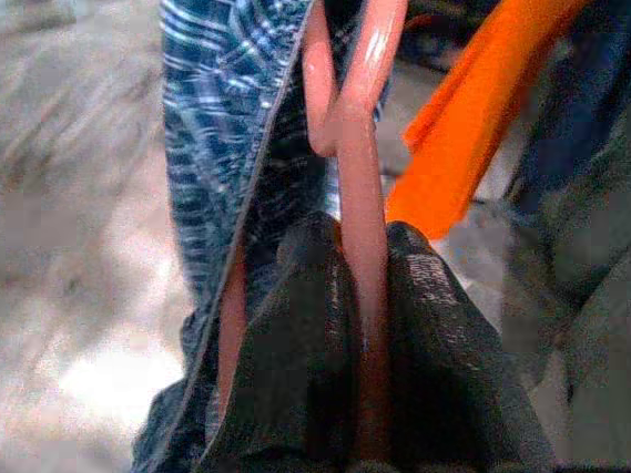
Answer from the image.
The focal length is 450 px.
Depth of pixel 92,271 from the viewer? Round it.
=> 0.94 m
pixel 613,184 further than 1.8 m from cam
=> no
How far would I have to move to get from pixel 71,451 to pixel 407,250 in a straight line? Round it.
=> 0.84 m
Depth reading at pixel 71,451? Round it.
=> 0.73 m
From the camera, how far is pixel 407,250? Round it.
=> 0.08 m
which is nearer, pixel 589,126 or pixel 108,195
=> pixel 589,126
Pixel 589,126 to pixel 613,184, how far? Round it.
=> 0.46 m
